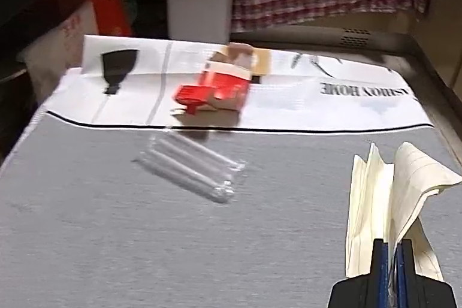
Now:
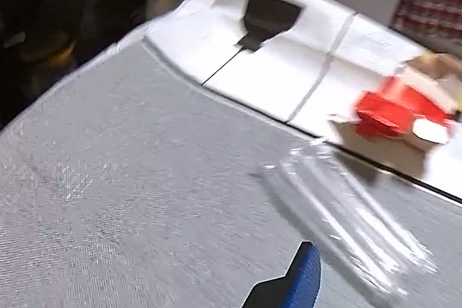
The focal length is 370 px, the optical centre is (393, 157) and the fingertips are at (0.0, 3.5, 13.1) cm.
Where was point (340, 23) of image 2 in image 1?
[163, 50]
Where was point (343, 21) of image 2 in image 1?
[165, 48]
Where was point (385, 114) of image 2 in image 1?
[194, 95]
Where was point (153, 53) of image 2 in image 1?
[57, 117]
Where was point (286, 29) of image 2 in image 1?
[131, 69]
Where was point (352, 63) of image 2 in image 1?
[178, 73]
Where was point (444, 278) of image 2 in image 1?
[261, 176]
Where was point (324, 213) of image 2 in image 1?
[179, 165]
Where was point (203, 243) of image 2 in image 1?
[118, 204]
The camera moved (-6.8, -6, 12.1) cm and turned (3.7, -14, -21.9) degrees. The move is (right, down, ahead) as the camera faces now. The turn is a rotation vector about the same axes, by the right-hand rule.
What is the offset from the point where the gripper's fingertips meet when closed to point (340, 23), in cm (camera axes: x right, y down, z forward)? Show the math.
Same point in image 1: (163, 50)
Lens distortion: too large to triangulate
Estimated depth ≈ 28.7 cm
Right of the camera ≈ -4.4 cm
Down from the camera ≈ -11.0 cm
From the fingertips = (right, down, depth) − fingertips = (-4.4, -11.0, 28.7) − (0.0, 3.5, 13.1) = (-4.4, -14.5, 15.6) cm
Between the fingers? no
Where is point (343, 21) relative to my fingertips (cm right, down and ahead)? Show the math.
Same point in image 1: (165, 48)
Lens distortion: too large to triangulate
Estimated depth ≈ 28.8 cm
Right of the camera ≈ -4.1 cm
Down from the camera ≈ -11.2 cm
From the fingertips = (right, down, depth) − fingertips = (-4.1, -11.2, 28.8) − (0.0, 3.5, 13.1) = (-4.1, -14.7, 15.7) cm
Between the fingers? no
